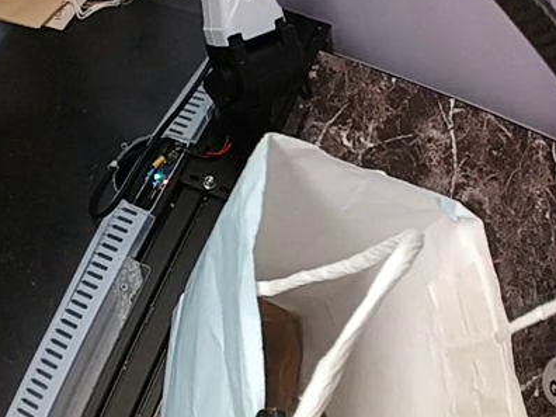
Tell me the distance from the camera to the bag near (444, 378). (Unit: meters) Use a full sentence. Relative to the camera, the bag near (444, 378) sits at a depth of 0.218 m.
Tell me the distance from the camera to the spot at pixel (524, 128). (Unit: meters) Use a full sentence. Relative to the camera, the spot at pixel (524, 128) sits at a depth of 0.602 m.
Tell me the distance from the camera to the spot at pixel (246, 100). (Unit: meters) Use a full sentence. Relative to the camera, the spot at pixel (246, 100) sits at a depth of 0.426 m.
